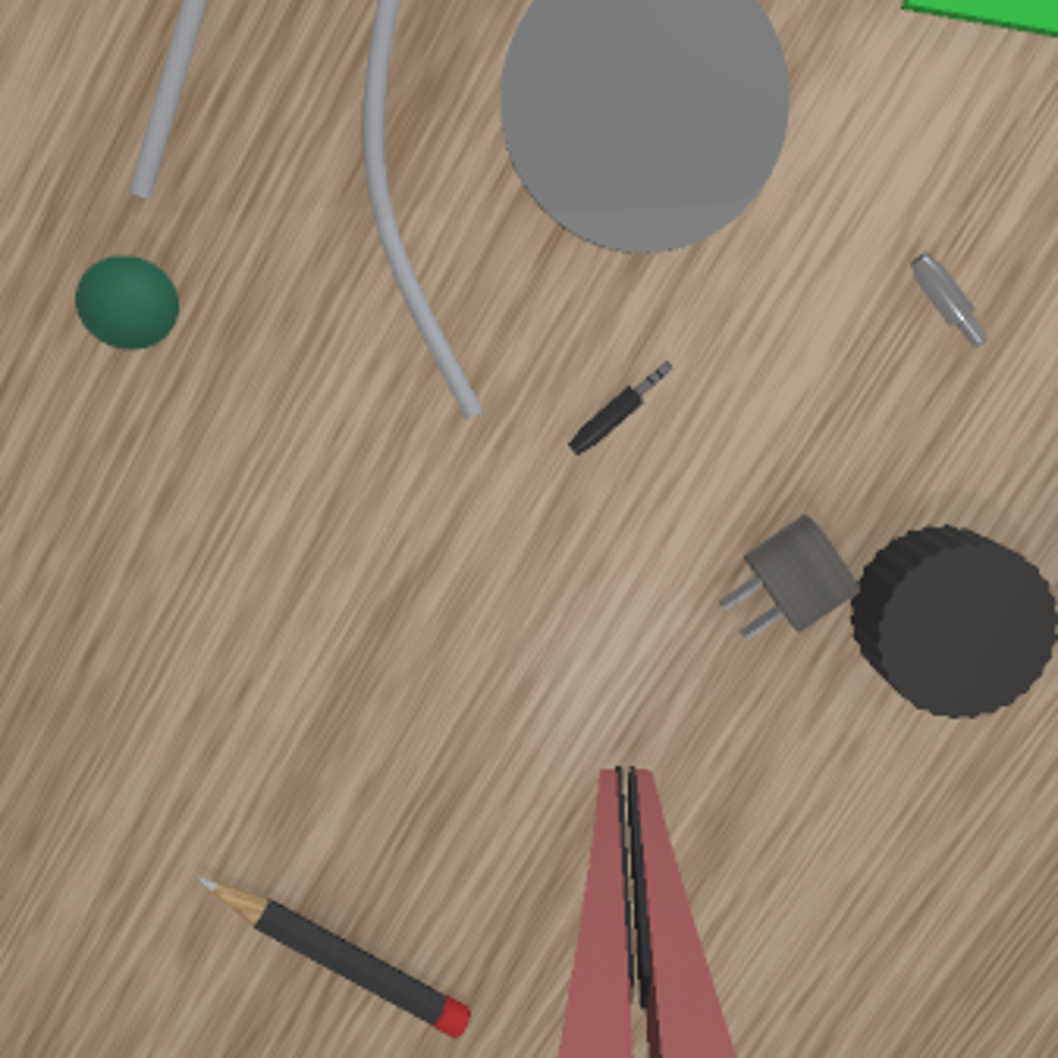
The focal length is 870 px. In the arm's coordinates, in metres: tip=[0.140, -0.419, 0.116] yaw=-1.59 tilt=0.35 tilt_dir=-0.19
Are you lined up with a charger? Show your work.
Charger: at (795, 576)
Spot straight below the gripper: (567, 537)
Error right in the picture ~ 0.071 m
Error up in the picture ~ -0.008 m
Picture right, in the arm's axes = (cos(yaw), sin(yaw)) = (cos(-1.59), sin(-1.59)) = (-0.019, -1.000)
Picture up, in the arm's axes = (-sin(yaw), cos(yaw)) = (1.000, -0.019)
Move = error right * picture right + error up * picture up = 0.071 * (-0.019, -1.000) + (-0.008) * (1.000, -0.019) = (-0.009, -0.071) m
New position = tip + move = (0.140, -0.419) + (-0.009, -0.071) = (0.131, -0.490) m
Length of the move = sqrt((-0.009)**2 + (-0.071)**2) = 0.072 m
Lined up (within 0.02 m)? 0.072 >= 0.02, so no
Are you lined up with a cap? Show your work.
Cap: at (955, 620)
Spot straight below the gripper: (567, 537)
Error right in the picture ~ 0.122 m
Error up in the picture ~ -0.021 m
Picture right, in the arm's axes = (cos(yaw), sin(yaw)) = (cos(-1.59), sin(-1.59)) = (-0.019, -1.000)
Picture up, in the arm's axes = (-sin(yaw), cos(yaw)) = (1.000, -0.019)
Move = error right * picture right + error up * picture up = 0.122 * (-0.019, -1.000) + (-0.021) * (1.000, -0.019) = (-0.023, -0.122) m
New position = tip + move = (0.140, -0.419) + (-0.023, -0.122) = (0.117, -0.541) m
Length of the move = sqrt((-0.023)**2 + (-0.122)**2) = 0.124 m
Lined up (within 0.02 m)? 0.124 >= 0.02, so no
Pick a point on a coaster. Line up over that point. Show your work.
Coaster: at (645, 98)
Spot straight below the gripper: (567, 537)
Error right in the picture ~ 0.020 m
Error up in the picture ~ 0.137 m
Picture right, in the arm's axes = (cos(yaw), sin(yaw)) = (cos(-1.59), sin(-1.59)) = (-0.019, -1.000)
Picture up, in the arm's axes = (-sin(yaw), cos(yaw)) = (1.000, -0.019)
Move = error right * picture right + error up * picture up = 0.020 * (-0.019, -1.000) + 0.137 * (1.000, -0.019) = (0.137, -0.023) m
New position = tip + move = (0.140, -0.419) + (0.137, -0.023) = (0.277, -0.442) m
Length of the move = sqrt(0.137**2 + (-0.023)**2) = 0.139 m
Already lined up (within 0.02 m)? 0.139 >= 0.02, so no
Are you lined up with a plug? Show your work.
Plug: at (616, 412)
Spot straight below the gripper: (567, 537)
Error right in the picture ~ 0.014 m
Error up in the picture ~ 0.042 m
Picture right, in the arm's axes = (cos(yaw), sin(yaw)) = (cos(-1.59), sin(-1.59)) = (-0.019, -1.000)
Picture up, in the arm's axes = (-sin(yaw), cos(yaw)) = (1.000, -0.019)
Move = error right * picture right + error up * picture up = 0.014 * (-0.019, -1.000) + 0.042 * (1.000, -0.019) = (0.042, -0.015) m
New position = tip + move = (0.140, -0.419) + (0.042, -0.015) = (0.182, -0.434) m
Length of the move = sqrt(0.042**2 + (-0.015)**2) = 0.045 m
Lined up (within 0.02 m)? 0.045 >= 0.02, so no
